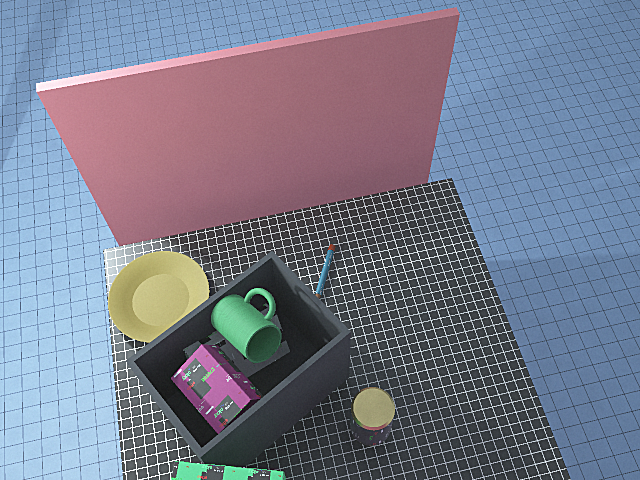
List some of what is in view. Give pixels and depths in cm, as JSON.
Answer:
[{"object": "marker", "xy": [325, 270], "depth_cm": 143.6}, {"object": "plate", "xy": [156, 293], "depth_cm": 142.8}]

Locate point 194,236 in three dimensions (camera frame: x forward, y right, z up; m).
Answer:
(1.497, -0.263, 0.007)

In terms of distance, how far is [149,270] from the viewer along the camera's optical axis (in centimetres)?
144.8

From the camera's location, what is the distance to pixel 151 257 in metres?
1.451

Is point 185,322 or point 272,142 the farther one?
point 272,142

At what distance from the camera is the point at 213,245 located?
1.485m

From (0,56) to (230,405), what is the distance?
7.102 feet

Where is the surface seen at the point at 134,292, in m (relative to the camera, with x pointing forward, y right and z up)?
(1.430, -0.371, -0.105)

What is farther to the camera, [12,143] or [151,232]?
[12,143]

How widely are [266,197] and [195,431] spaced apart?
615 millimetres

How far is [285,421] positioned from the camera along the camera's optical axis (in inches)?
48.74

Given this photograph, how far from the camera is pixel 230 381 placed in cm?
111.6

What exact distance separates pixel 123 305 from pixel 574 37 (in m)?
2.080

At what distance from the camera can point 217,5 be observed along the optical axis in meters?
2.838

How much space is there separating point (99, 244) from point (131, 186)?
0.819m

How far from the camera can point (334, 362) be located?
1.200 metres

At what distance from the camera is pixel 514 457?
125.6 centimetres

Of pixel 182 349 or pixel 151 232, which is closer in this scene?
pixel 182 349
